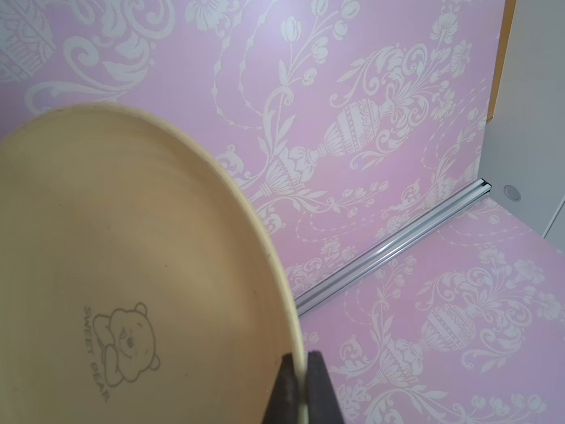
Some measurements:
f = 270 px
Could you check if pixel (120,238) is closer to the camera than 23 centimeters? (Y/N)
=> Y.
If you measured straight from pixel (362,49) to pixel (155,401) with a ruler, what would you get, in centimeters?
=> Looks like 38.1 centimeters.
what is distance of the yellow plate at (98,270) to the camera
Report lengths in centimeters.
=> Maybe 13.6 centimeters.
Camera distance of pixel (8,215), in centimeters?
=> About 14.0 centimeters from the camera.
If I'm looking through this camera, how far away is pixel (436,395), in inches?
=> 18.5 inches.
